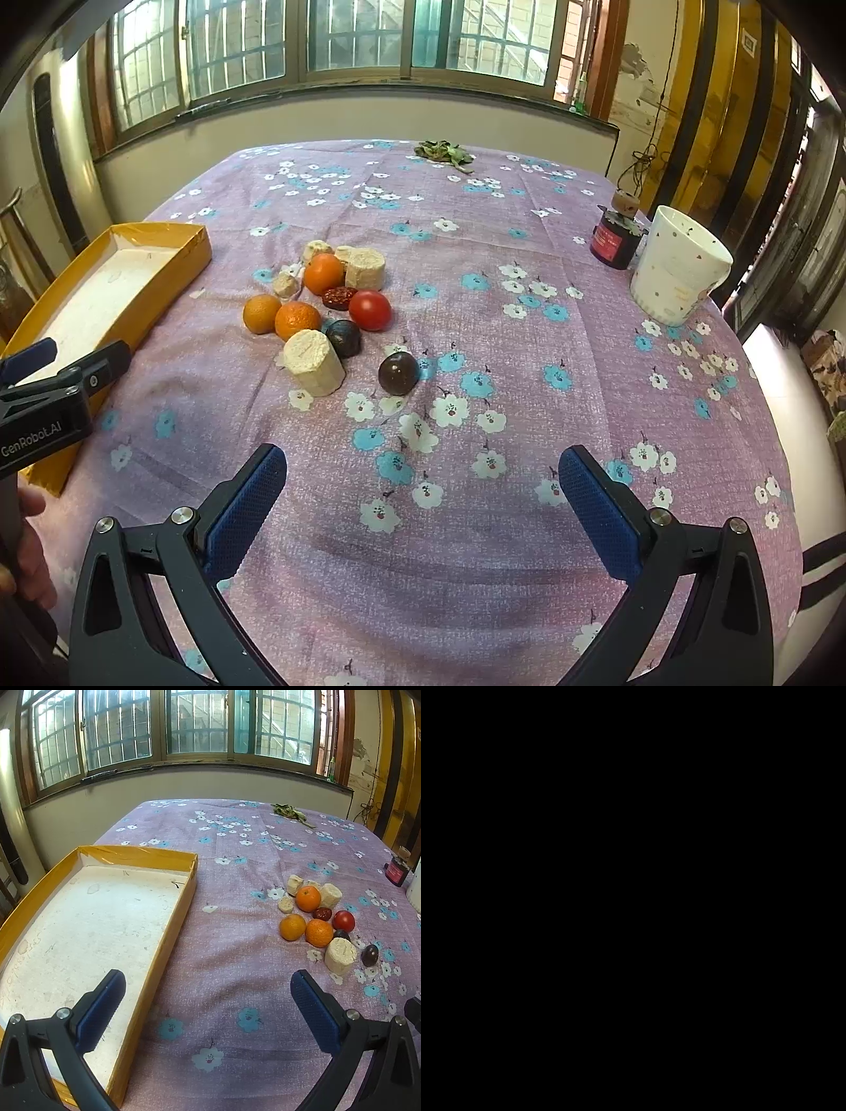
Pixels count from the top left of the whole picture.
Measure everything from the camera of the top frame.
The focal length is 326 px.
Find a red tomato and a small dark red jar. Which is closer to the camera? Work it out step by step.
Red tomato: pixel (369, 310), depth ≈ 22.9 cm
Small dark red jar: pixel (614, 240), depth ≈ 31.6 cm
Depths: 22.9 < 31.6
Closer to the camera: red tomato
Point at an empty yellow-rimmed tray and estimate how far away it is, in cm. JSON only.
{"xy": [175, 272], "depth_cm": 24.6}
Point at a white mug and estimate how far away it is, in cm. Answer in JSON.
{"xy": [676, 272], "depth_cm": 23.5}
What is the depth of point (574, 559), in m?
0.139
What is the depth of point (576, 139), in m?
1.037
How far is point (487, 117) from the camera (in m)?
1.026
